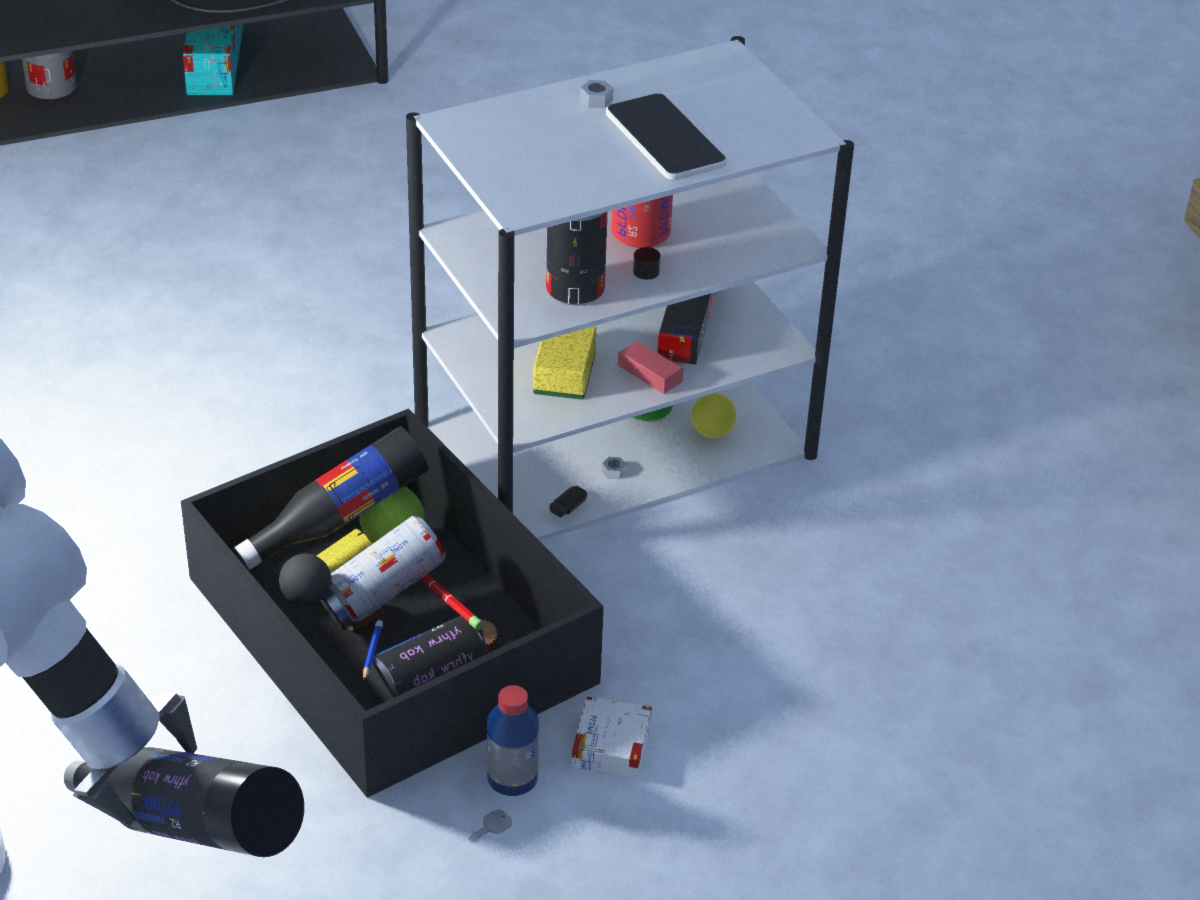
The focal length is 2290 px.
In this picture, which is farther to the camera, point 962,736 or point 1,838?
point 962,736

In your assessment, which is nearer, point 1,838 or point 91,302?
point 1,838

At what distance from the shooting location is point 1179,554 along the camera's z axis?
2.734 meters

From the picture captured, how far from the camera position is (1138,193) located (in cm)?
332.1

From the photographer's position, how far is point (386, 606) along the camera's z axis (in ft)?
8.606

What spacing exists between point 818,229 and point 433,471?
805mm

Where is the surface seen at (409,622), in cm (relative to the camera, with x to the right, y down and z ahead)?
(-21.6, 19.6, 260.5)

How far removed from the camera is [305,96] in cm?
345.5

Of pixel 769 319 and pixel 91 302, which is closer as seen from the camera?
pixel 769 319

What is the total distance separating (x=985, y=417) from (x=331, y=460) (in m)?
0.843

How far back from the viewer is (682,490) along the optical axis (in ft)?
9.138

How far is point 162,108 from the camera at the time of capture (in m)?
3.404

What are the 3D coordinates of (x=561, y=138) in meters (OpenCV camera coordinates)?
(-0.043, -0.346, 2.548)

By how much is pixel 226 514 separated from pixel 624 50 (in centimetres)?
128.0

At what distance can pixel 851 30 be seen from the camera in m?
3.653

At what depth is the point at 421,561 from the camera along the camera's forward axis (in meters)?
2.532

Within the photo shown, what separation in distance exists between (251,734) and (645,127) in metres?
0.795
